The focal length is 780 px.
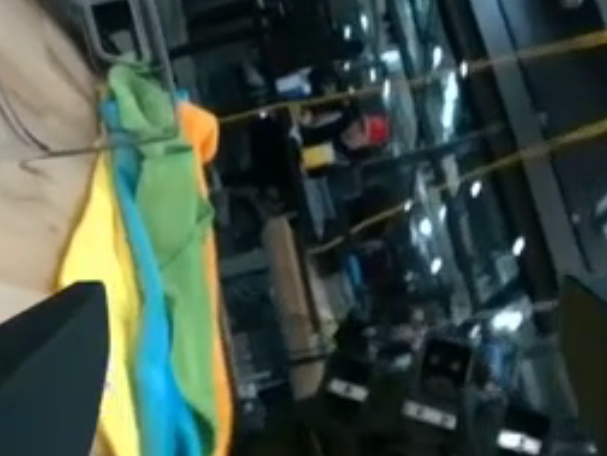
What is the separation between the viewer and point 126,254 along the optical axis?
596 mm

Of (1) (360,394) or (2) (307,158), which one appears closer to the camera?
(1) (360,394)

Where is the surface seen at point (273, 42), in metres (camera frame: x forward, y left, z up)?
(4.595, 0.187, 1.107)

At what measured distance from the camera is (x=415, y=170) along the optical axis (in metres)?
4.628

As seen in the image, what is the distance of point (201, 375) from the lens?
63.6 cm

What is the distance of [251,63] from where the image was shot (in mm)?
4615

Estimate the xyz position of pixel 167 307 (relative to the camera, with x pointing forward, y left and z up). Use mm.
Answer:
(603, 106, -61)

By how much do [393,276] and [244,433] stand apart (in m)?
3.743

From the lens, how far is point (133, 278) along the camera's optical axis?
0.592 m

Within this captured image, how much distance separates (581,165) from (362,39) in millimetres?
1515

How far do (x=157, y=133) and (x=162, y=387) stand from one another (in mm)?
218

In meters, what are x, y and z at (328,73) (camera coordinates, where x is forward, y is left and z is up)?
(4.560, -0.140, 0.908)

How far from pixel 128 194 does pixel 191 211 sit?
7.0 centimetres

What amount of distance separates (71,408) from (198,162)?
0.595 meters

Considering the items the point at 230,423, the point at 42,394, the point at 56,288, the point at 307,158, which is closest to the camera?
the point at 42,394

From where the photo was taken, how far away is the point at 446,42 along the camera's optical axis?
4735 mm

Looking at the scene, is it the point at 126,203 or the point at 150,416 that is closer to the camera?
the point at 150,416

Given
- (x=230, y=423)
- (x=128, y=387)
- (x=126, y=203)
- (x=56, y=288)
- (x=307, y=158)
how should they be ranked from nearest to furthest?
(x=56, y=288) → (x=128, y=387) → (x=126, y=203) → (x=230, y=423) → (x=307, y=158)

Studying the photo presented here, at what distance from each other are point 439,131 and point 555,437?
13.473 feet

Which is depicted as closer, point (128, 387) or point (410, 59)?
point (128, 387)

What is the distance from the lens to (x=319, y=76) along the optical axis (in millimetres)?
4552

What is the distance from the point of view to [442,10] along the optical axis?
4745 millimetres

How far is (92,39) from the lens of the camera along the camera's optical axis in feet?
2.138
